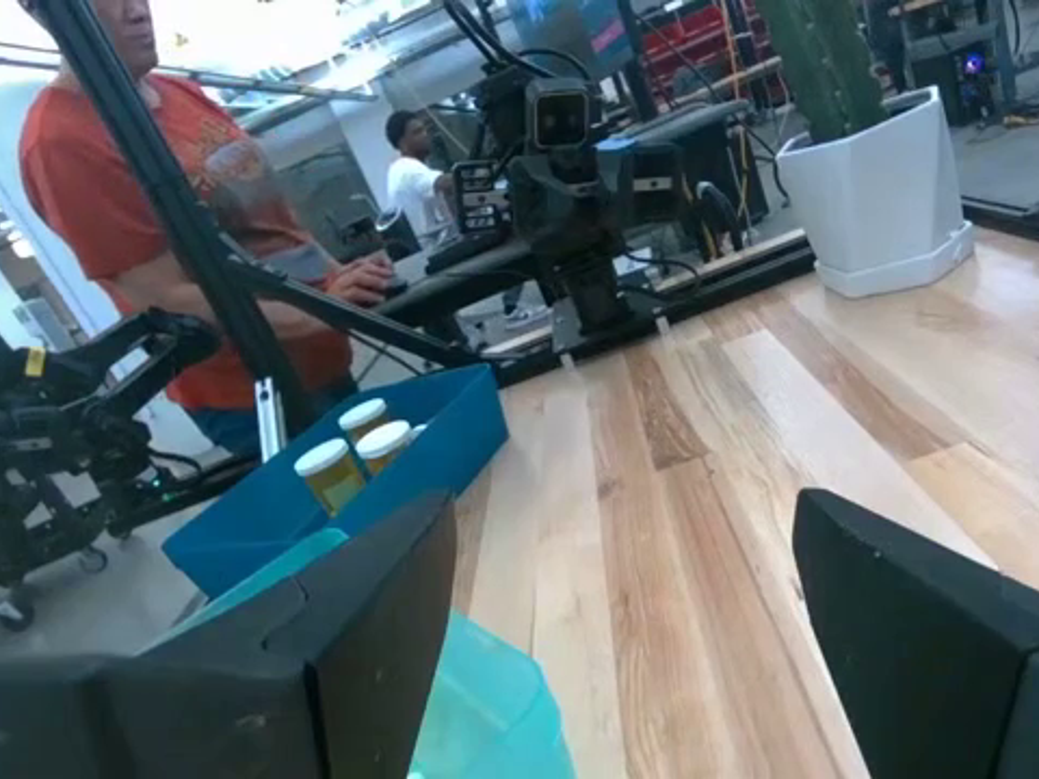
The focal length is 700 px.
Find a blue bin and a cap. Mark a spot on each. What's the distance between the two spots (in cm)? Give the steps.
Blue bin: pixel (267, 516), depth ≈ 61.8 cm
Cap: pixel (327, 453), depth ≈ 58.1 cm
Gap across the image ≈ 8.9 cm
Depth gap = 61.8 − 58.1 = 3.7 cm
Total distance = √(gap across the image² + depth gap²) = √(8.9² + 3.7²) = 9.6 cm
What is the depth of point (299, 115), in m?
4.61
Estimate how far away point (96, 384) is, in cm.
80.5
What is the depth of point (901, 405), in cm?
44.6
